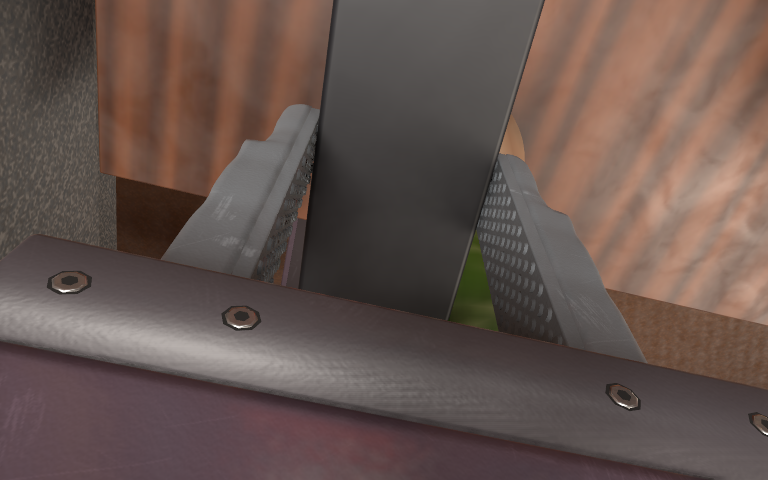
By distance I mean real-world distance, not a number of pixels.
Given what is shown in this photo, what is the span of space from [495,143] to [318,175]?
5.4 centimetres

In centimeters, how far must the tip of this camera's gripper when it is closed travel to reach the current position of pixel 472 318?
6.5

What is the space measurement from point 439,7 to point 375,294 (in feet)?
0.311

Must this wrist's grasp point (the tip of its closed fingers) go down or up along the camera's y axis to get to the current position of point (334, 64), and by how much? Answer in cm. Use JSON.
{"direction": "up", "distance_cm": 2.4}

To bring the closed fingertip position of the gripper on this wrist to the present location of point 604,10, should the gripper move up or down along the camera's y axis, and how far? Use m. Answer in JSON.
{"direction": "up", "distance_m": 0.130}

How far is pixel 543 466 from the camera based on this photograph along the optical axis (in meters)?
0.059

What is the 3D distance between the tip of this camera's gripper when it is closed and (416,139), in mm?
20

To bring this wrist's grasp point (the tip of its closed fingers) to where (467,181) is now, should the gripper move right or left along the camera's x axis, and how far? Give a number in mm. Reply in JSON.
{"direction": "right", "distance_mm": 20}

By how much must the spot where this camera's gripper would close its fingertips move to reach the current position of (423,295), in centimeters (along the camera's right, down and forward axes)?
(0.8, 4.4, 1.0)

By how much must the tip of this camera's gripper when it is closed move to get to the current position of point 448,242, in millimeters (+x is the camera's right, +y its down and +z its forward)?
(15, 26, -1)

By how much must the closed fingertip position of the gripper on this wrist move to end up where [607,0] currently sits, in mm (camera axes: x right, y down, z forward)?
(144, -136, 190)

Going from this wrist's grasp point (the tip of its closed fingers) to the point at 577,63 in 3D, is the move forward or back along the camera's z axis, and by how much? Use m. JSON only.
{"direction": "forward", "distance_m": 0.212}

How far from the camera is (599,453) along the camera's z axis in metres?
0.064

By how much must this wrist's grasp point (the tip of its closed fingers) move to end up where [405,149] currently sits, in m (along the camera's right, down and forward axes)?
(0.001, -0.002, -0.017)

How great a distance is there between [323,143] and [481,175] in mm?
49

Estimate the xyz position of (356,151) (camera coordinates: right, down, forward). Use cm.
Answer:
(-0.8, -2.7, 16.8)

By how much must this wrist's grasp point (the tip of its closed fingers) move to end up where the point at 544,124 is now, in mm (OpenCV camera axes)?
(115, -62, 235)

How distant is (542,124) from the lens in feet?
1.376

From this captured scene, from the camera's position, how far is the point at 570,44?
1.278 ft

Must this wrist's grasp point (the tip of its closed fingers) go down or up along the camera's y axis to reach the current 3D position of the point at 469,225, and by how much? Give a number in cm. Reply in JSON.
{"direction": "down", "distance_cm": 2.0}
